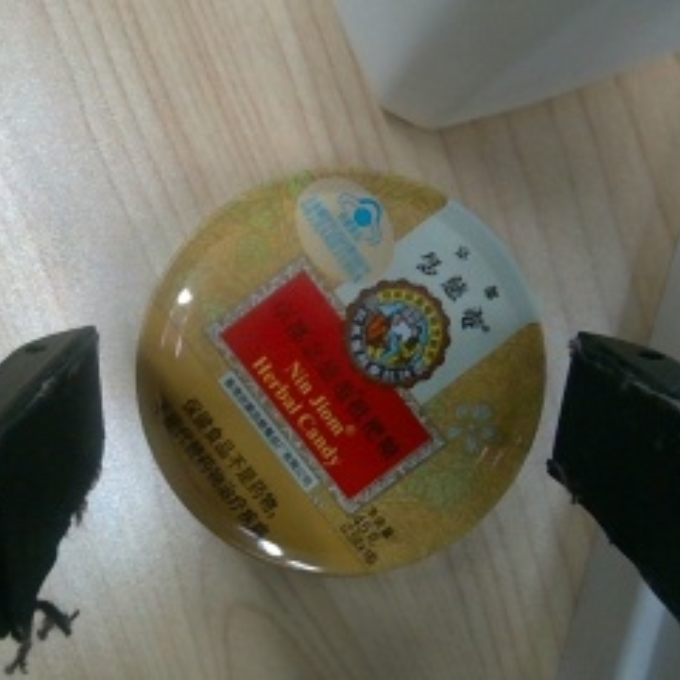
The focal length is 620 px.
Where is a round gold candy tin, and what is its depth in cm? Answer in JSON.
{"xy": [341, 358], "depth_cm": 10.5}
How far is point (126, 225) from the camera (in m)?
0.125
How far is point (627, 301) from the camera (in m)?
0.128
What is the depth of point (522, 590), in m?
0.133
